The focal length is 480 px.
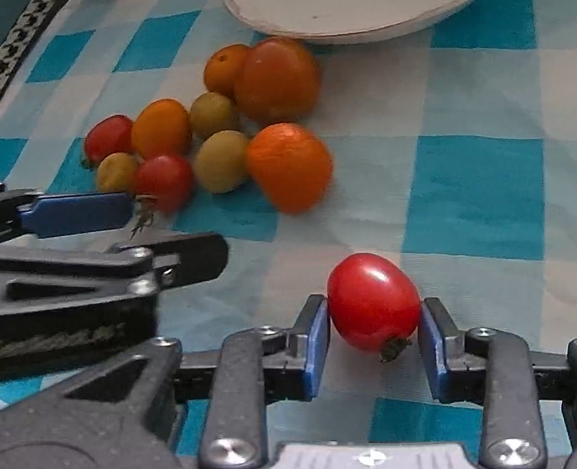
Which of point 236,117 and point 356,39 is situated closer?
point 356,39

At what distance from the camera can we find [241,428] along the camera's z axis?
6.8 centimetres

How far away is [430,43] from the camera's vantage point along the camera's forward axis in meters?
0.229

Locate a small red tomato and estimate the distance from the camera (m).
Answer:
(373, 302), 0.131 m

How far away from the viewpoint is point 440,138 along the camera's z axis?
7.92 inches

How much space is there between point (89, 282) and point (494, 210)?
147 mm

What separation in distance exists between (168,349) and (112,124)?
7.82 inches

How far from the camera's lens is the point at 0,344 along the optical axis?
0.093m

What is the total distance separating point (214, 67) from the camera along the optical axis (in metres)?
0.242

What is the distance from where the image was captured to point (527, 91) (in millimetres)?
194

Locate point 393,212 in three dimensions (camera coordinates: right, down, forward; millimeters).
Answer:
(43, -9, 194)

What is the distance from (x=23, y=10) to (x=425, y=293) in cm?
41.5

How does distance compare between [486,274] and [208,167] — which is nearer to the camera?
[486,274]

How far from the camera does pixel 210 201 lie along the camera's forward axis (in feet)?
0.762

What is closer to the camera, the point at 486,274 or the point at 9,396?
the point at 486,274

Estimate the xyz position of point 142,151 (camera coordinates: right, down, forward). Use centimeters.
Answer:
(-7.8, -4.2, 24.3)

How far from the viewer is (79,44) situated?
35.8 centimetres

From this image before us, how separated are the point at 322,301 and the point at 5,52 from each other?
38.3 cm
